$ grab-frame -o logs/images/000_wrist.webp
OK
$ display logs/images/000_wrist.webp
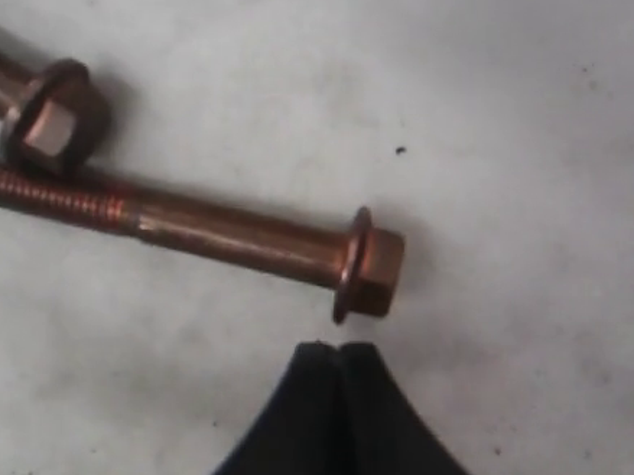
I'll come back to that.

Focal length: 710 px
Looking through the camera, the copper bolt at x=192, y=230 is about 0.125 metres away.
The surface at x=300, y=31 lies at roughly 0.123 metres from the camera.
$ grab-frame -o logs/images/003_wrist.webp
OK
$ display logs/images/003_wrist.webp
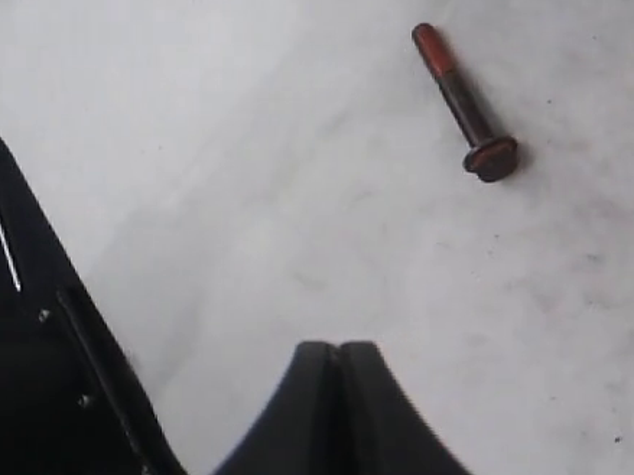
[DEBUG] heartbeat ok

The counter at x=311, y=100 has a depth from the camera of 0.324 metres.
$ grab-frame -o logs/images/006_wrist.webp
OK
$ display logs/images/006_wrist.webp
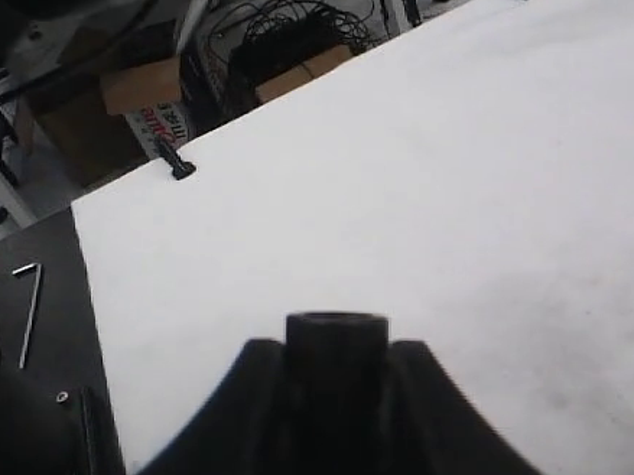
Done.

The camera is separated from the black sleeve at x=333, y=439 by 0.108 metres.
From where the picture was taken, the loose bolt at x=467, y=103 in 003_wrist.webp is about 0.253 metres away.
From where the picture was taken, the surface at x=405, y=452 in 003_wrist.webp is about 0.083 metres away.
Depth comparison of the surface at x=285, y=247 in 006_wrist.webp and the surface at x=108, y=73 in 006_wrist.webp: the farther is the surface at x=108, y=73 in 006_wrist.webp.
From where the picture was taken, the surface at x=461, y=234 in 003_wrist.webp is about 0.266 metres away.
